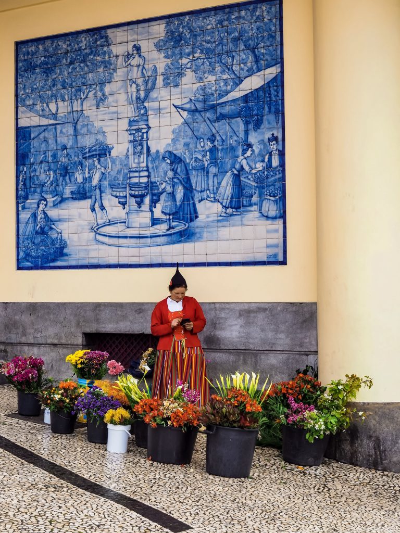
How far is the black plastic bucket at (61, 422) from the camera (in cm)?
582.8
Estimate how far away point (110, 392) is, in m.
5.512
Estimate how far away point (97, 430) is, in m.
5.496
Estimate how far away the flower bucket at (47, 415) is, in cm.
618.8
